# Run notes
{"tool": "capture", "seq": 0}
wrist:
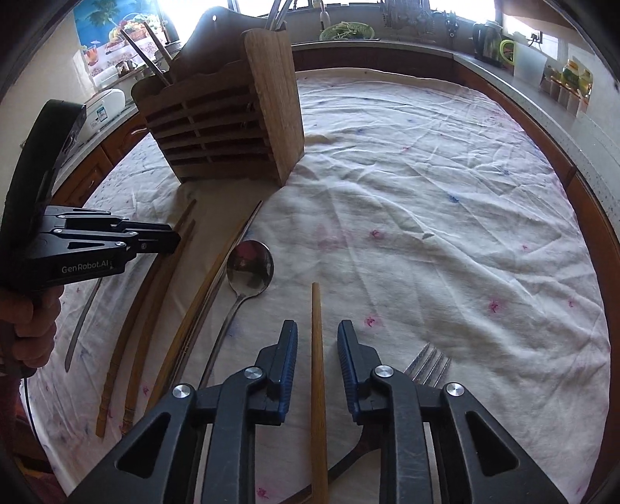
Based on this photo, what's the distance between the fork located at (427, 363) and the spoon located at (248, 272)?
~4.6 inches
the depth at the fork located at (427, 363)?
~4.3 inches
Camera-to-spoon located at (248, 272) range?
~5.6 inches
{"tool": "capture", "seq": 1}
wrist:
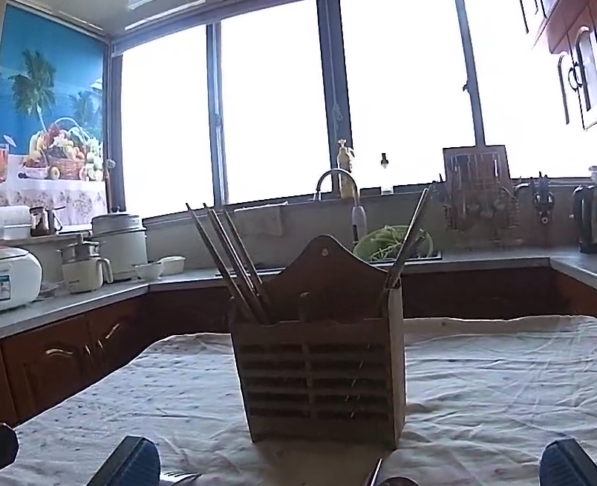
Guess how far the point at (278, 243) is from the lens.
~82.8 inches
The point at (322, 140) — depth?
~88.8 inches
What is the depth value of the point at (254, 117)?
~93.2 inches
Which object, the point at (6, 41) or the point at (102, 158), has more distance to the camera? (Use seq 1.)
The point at (102, 158)
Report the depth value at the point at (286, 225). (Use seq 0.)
~6.9 inches
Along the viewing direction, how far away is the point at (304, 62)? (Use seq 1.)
~89.5 inches
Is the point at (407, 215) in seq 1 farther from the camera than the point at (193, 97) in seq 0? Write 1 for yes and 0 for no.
1
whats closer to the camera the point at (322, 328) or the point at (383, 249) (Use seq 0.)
The point at (322, 328)
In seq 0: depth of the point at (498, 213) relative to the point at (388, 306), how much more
~0.9 inches
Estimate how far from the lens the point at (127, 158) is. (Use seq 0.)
~14.3 inches
